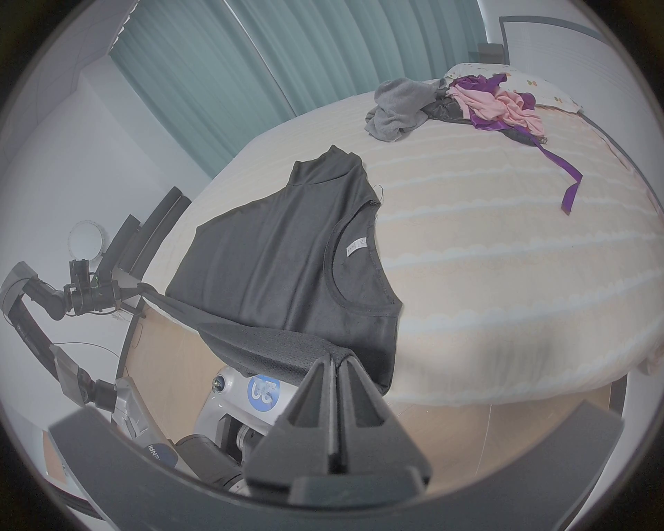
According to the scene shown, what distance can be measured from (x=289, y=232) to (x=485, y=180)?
1.116ft

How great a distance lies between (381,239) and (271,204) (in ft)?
0.920

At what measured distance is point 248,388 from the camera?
0.353 m

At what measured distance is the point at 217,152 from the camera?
70.21 inches

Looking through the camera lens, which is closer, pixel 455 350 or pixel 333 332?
pixel 455 350

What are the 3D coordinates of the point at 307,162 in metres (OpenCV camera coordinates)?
(-0.061, -0.260, 0.417)

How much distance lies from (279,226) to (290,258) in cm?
8.7

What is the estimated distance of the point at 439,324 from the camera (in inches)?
6.00

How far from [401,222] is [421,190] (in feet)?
0.249

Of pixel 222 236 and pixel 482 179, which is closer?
pixel 482 179

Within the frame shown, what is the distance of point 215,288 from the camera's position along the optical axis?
31.7 centimetres

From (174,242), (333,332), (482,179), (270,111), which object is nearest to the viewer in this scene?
(333,332)

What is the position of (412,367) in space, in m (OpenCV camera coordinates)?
(0.076, 0.096, 0.146)

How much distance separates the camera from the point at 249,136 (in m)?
1.568

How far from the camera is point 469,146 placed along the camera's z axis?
0.265 m

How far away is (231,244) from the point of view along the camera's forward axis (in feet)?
1.245

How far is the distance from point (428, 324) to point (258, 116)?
2091mm

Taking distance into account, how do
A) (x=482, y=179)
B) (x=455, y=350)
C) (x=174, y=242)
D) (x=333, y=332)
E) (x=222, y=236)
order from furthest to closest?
(x=174, y=242) → (x=222, y=236) → (x=482, y=179) → (x=333, y=332) → (x=455, y=350)

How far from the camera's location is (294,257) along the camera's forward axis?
27.0 cm

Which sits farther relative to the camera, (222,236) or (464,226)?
(222,236)

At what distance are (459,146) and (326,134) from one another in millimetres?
447

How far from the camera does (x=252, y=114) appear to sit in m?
1.339

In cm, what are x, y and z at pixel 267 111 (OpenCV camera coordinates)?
(-60.4, -144.7, 131.2)
